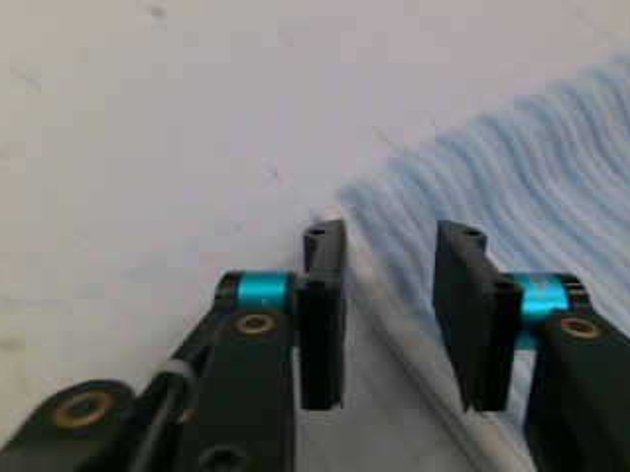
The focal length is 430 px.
From the viewpoint of this photo, the spot at pixel [587, 128] is 0.171 m away.
From the viewpoint of this photo, the spot at pixel [361, 199] is 0.133 m away.
From the viewpoint of this photo, the spot at pixel [12, 431] is 0.105 m away.
From the viewpoint of this photo, the spot at pixel [449, 233] is 0.096 m away.
From the viewpoint of this photo, the spot at pixel [597, 162] is 0.163 m away.
From the viewpoint of this photo, the spot at pixel [426, 34] is 0.203 m away.
